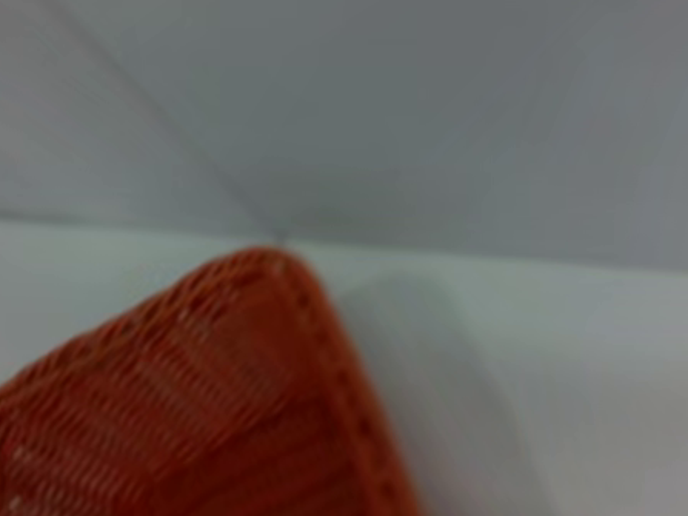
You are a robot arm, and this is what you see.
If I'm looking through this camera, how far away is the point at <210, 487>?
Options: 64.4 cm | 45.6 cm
45.6 cm
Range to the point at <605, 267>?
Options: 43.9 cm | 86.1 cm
43.9 cm
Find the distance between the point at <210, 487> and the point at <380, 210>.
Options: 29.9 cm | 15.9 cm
15.9 cm
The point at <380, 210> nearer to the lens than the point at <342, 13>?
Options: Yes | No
No
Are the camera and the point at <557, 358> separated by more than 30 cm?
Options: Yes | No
Yes
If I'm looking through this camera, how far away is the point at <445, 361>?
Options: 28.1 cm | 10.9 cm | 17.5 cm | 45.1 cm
45.1 cm
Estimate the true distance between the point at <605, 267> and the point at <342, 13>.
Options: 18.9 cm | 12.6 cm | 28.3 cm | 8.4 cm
18.9 cm
